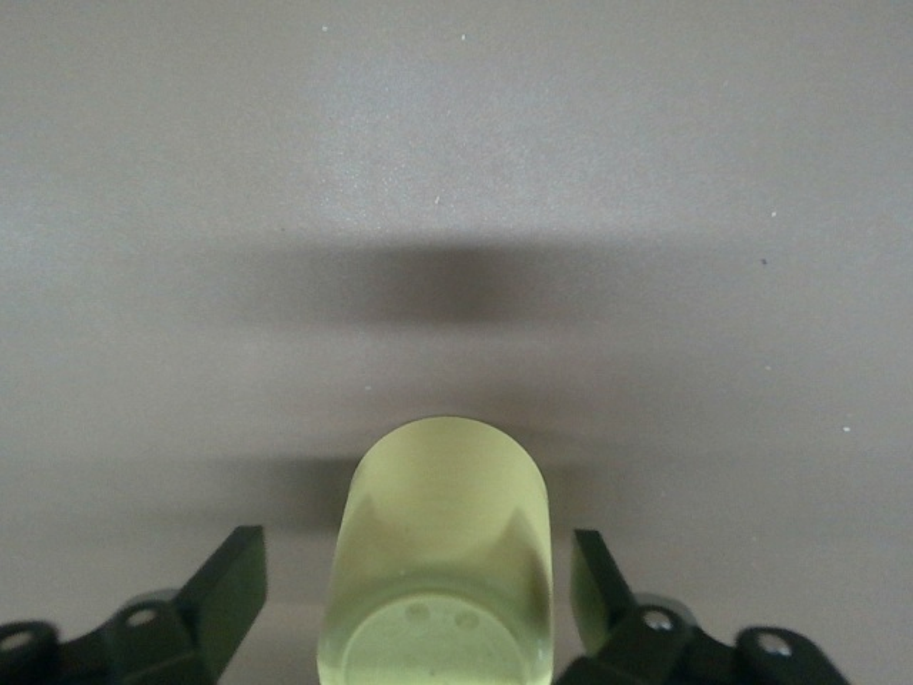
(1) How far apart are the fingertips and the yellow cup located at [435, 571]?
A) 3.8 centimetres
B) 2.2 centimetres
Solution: A
